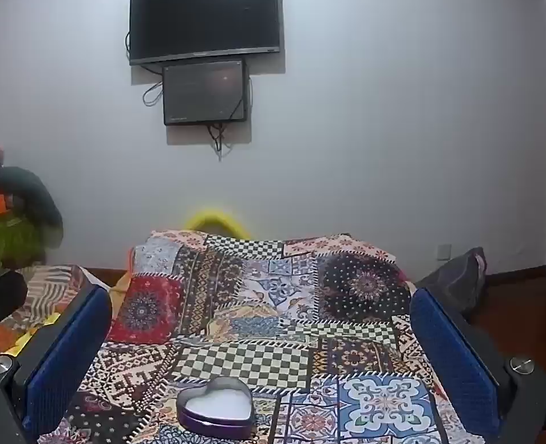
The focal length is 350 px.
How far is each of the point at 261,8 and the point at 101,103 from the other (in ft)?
3.053

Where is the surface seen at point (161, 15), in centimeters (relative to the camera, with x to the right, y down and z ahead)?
(-52.3, -96.1, 139.9)

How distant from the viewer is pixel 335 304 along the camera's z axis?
858 millimetres

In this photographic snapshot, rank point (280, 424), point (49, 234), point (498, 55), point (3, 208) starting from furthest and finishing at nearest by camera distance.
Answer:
point (49, 234) → point (498, 55) → point (3, 208) → point (280, 424)

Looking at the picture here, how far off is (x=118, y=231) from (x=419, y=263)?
162.8 cm

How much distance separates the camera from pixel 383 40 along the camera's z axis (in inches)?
58.44

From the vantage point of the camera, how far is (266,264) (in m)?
1.034

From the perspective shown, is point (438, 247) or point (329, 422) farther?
point (438, 247)

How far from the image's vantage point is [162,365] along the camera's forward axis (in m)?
0.523

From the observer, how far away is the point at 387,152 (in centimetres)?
163.5

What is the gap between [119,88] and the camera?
1.563 m

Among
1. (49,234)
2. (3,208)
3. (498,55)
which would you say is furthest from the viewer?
(49,234)

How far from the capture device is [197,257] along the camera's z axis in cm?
95.7

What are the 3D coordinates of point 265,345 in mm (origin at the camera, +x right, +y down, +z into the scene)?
(-12, 209, 573)

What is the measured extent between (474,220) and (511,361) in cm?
196.1

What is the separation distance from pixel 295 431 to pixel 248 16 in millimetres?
1571

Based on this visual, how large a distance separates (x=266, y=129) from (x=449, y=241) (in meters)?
1.145

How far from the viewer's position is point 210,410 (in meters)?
0.405

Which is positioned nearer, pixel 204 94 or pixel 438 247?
pixel 204 94

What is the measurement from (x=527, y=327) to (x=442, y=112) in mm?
1211

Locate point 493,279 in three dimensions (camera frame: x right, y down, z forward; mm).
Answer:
(1332, 373, 1824)

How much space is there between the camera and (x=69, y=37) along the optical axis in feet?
4.853
